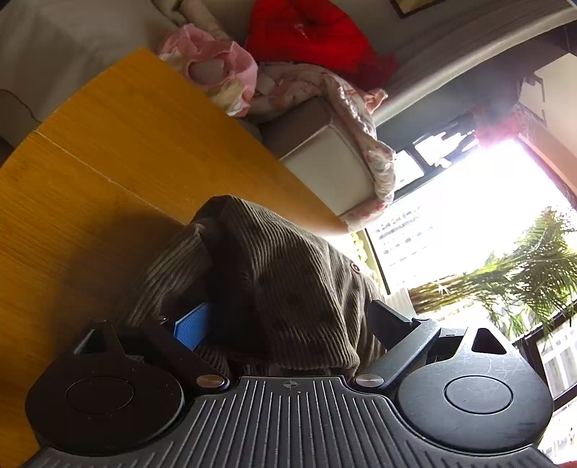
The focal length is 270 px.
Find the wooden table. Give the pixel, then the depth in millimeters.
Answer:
[119, 151], 179 millimeters

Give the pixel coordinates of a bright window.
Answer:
[468,216]

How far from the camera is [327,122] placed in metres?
0.50

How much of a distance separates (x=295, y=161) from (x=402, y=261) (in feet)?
7.42

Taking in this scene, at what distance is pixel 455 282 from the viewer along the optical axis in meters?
1.67

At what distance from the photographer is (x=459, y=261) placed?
210.9cm

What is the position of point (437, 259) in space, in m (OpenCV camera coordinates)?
(1.394, 0.199, 2.262)

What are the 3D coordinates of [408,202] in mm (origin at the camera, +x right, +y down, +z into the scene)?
(1280, -389, 2696)

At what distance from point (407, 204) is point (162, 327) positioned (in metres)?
2.95

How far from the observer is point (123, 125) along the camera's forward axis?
7.60 inches

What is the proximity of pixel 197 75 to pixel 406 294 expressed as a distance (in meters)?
1.80

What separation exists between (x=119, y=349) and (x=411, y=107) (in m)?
1.23

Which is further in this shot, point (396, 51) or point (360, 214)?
point (396, 51)

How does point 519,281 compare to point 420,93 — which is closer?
point 420,93

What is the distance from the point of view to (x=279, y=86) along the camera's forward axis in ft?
2.03

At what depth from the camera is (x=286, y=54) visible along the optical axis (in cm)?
69.3

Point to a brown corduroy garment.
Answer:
(288, 273)

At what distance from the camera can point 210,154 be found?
0.30 meters

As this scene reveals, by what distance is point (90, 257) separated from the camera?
0.416ft

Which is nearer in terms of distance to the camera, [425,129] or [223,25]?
[223,25]
